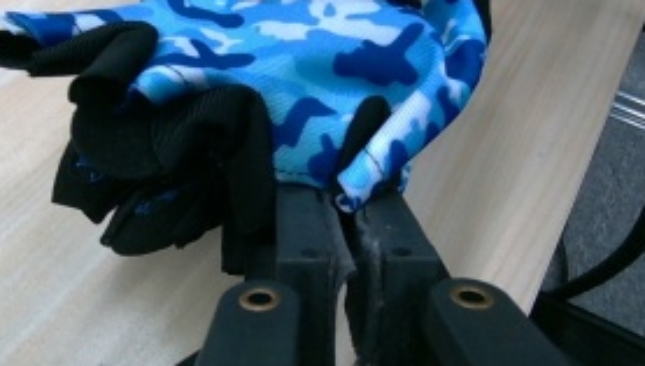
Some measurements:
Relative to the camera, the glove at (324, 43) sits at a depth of 9 cm.
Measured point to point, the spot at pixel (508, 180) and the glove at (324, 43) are 10 cm apart.
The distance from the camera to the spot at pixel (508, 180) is 17 cm.
